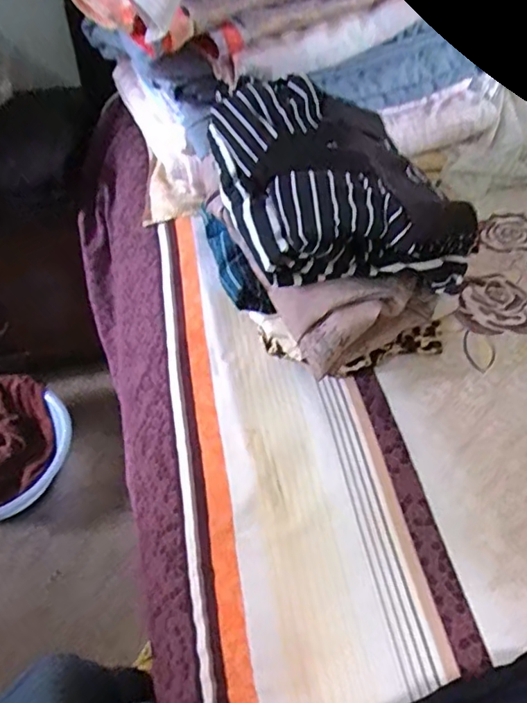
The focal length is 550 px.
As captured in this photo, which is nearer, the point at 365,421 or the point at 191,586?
the point at 191,586

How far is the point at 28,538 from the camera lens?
3.744 ft

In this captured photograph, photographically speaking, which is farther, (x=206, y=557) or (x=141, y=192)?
(x=141, y=192)

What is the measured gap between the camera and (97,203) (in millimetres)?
940

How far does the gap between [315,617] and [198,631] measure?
0.326 feet

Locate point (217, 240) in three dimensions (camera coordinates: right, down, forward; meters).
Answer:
(-0.053, -0.128, 0.634)

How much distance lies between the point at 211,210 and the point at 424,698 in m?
0.528

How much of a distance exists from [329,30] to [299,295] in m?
0.377

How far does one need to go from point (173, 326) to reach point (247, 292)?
13.5 centimetres

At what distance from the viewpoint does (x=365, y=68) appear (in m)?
0.765

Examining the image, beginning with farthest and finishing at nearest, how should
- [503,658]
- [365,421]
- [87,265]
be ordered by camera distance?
[87,265], [365,421], [503,658]

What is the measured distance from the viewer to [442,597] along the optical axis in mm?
426

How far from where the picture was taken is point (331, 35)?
2.226 feet

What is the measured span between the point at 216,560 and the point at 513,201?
0.667m

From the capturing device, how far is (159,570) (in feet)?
1.719

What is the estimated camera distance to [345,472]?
1.678 ft

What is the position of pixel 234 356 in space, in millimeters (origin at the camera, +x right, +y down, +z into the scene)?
(-33, 5, 611)

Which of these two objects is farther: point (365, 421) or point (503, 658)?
point (365, 421)

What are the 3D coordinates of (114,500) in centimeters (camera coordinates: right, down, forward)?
(-31.6, 31.6, 116.6)

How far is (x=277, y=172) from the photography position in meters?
0.505

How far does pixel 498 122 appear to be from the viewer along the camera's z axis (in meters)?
0.893

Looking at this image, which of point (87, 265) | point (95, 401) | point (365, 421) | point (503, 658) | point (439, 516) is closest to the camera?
point (503, 658)

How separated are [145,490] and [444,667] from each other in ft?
1.072
